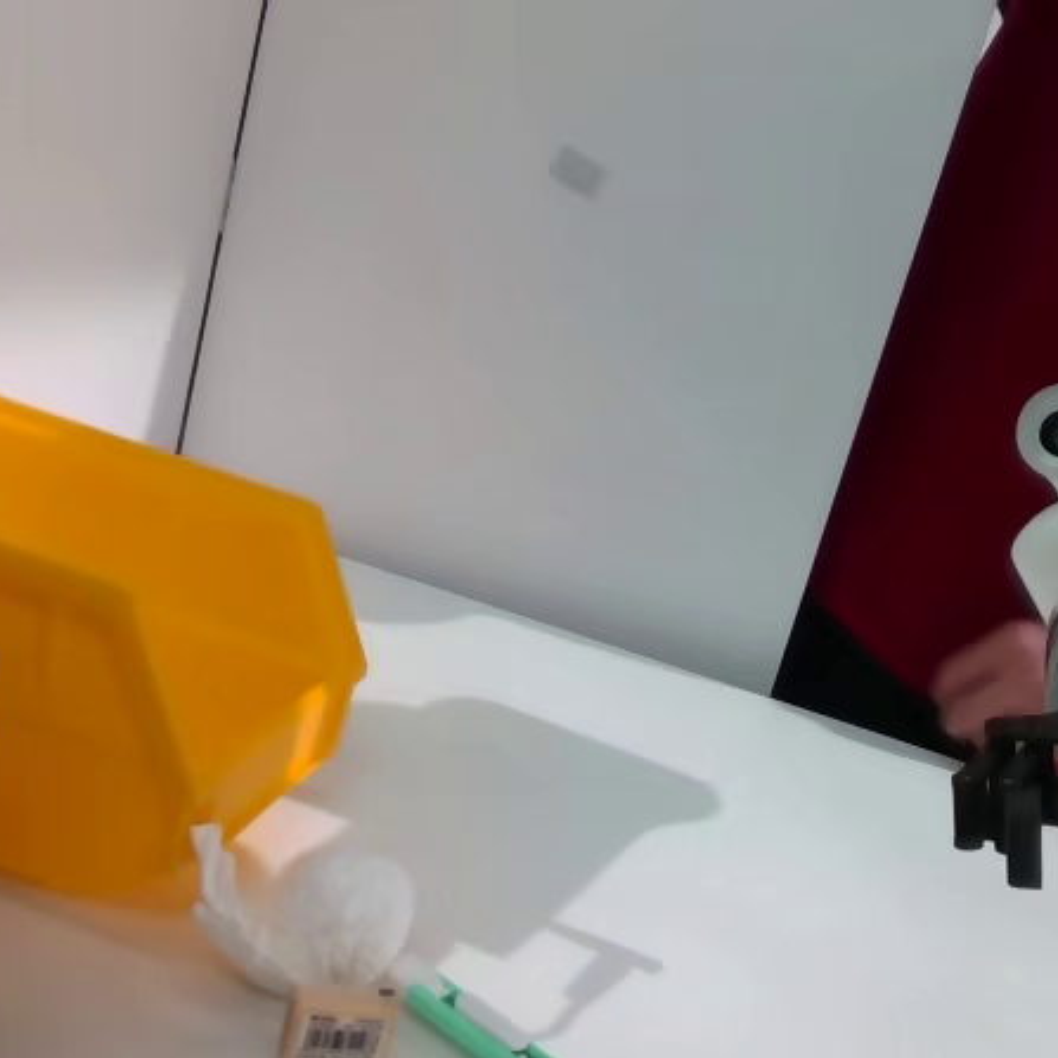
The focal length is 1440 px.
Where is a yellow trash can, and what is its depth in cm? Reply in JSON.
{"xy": [136, 687], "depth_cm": 45.5}
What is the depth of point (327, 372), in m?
0.901
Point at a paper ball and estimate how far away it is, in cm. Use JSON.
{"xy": [311, 919], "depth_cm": 48.1}
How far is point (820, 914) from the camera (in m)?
0.635
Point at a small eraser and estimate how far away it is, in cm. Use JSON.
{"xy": [339, 1026], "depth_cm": 44.3}
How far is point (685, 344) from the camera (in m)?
0.870
